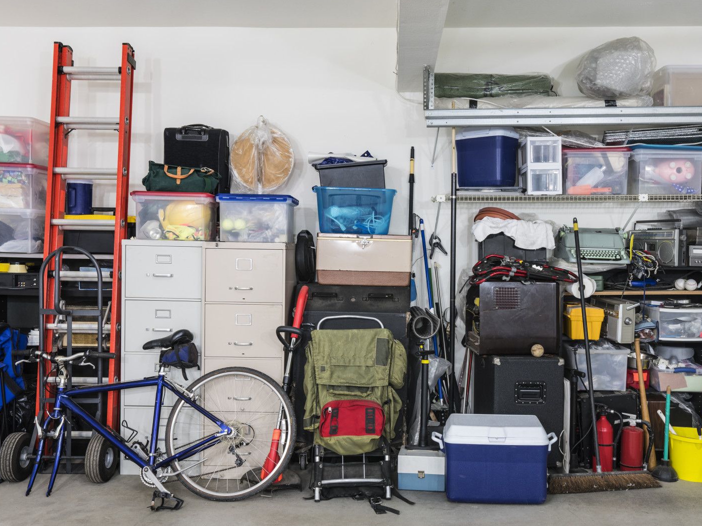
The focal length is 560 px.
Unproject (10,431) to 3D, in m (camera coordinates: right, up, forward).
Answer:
(-2.16, -1.08, 3.79)

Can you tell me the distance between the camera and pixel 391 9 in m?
3.79

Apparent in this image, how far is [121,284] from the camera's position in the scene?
3604 mm

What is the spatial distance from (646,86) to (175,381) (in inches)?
140

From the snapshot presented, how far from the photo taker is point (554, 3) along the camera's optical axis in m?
3.62

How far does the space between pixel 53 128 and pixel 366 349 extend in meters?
2.48

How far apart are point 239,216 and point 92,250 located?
106 cm

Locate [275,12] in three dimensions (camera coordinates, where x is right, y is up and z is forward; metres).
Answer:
(-0.50, 1.70, 3.90)

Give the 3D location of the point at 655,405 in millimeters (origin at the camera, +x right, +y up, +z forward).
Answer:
(1928, -903, 3416)

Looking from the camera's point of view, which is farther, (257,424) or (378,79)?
(378,79)

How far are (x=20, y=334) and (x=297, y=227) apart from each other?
193 centimetres

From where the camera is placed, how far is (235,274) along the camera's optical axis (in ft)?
11.2

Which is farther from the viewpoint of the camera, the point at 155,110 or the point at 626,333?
the point at 155,110

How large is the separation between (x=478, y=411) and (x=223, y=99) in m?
2.82

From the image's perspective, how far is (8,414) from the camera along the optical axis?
379cm

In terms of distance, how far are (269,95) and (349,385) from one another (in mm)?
2213

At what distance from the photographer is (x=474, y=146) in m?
3.75

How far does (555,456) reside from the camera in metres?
3.30

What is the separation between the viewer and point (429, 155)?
13.4ft

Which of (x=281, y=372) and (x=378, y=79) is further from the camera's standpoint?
(x=378, y=79)

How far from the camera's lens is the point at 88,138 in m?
4.28
